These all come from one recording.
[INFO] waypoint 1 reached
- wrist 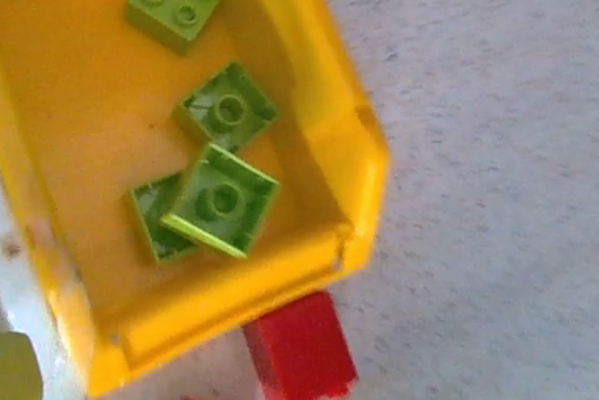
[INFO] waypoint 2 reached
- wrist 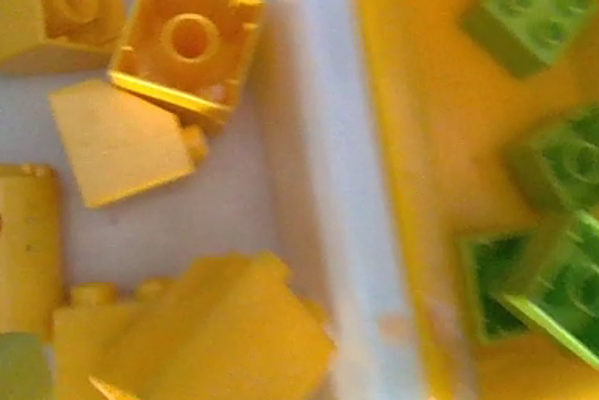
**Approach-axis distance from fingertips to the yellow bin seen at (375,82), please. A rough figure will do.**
roughly 51mm

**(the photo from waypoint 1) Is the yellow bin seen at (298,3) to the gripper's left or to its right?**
left

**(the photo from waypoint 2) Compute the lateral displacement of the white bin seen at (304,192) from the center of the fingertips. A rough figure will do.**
left: 8mm

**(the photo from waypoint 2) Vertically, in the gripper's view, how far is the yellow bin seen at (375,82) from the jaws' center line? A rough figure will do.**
up: 27mm

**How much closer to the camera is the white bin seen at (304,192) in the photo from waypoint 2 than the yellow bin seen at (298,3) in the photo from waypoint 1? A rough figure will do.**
77mm

